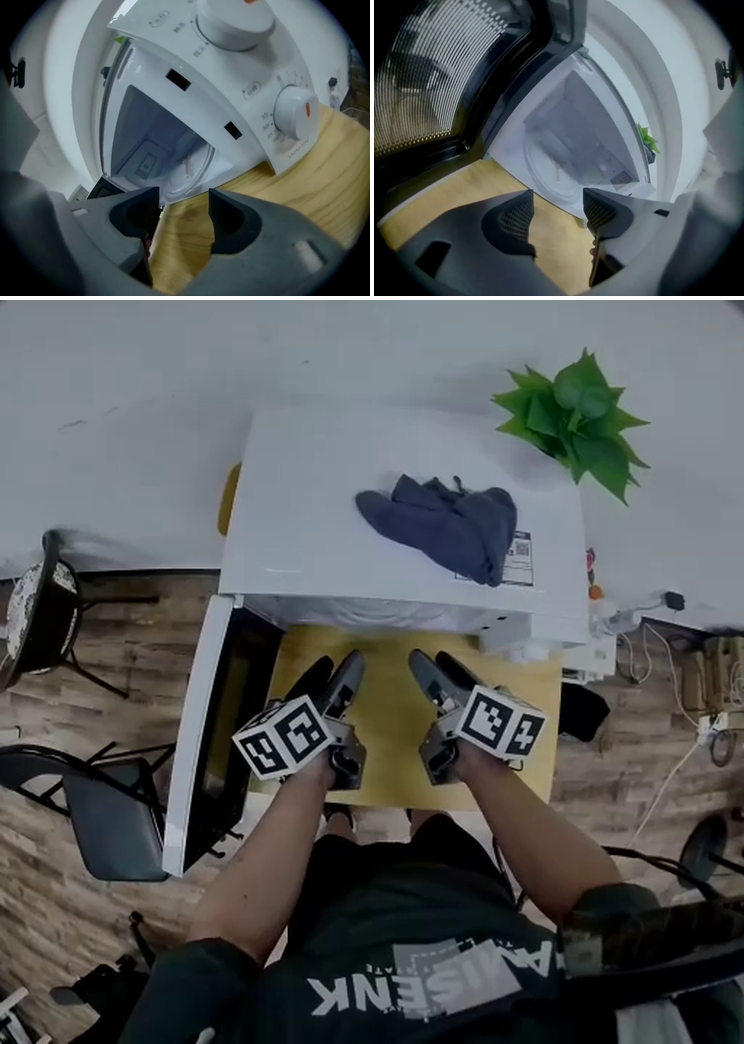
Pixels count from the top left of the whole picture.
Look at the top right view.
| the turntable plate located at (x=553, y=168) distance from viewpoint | 0.256m |
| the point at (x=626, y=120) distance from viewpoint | 0.117m |
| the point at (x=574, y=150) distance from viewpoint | 0.424m |
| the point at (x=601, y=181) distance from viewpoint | 0.265m |
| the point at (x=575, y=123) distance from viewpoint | 0.371m |
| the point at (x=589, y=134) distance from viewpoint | 0.385m |
